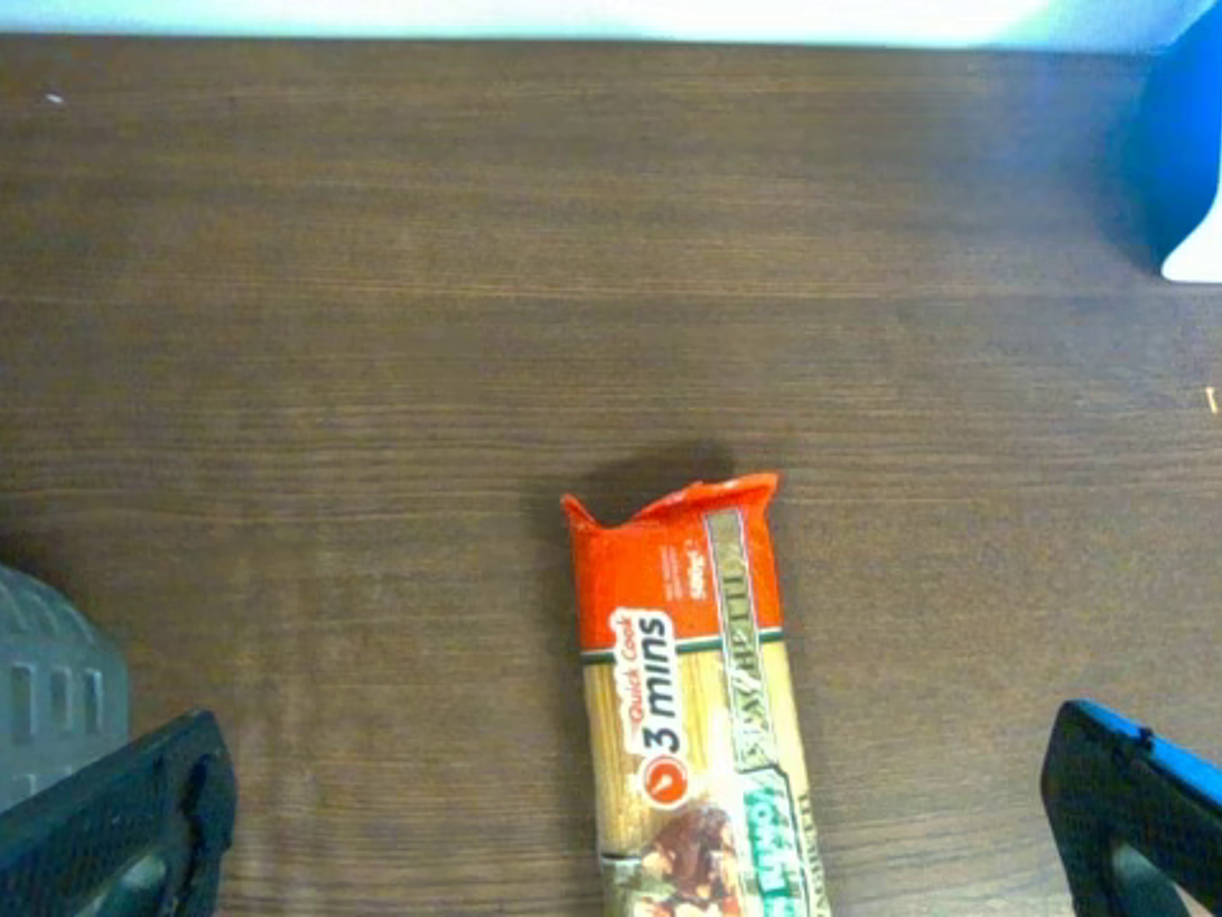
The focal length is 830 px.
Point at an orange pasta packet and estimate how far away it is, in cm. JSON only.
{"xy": [706, 829], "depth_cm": 31.2}
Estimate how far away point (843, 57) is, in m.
0.448
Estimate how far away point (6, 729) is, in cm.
24.4
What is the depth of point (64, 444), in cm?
36.6
